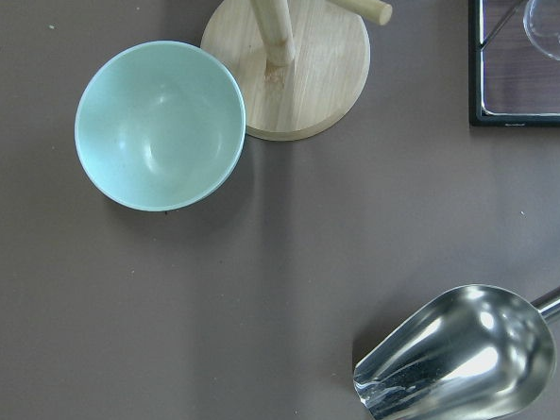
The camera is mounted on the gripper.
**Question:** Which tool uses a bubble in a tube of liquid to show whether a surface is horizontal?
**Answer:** A spirit level

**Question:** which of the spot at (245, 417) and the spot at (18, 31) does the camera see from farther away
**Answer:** spot at (18, 31)

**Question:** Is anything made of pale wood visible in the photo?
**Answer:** Yes, there is.

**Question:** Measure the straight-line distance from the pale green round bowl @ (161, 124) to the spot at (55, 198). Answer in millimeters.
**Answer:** 120

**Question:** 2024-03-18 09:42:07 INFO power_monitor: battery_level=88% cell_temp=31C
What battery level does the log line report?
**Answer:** The log line reports a battery level of 88%.

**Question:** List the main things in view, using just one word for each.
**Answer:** Bowl, stand, scoop, tray

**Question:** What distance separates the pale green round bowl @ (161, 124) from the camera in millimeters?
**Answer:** 383

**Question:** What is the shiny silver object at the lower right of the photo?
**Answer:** It is a metal scoop.

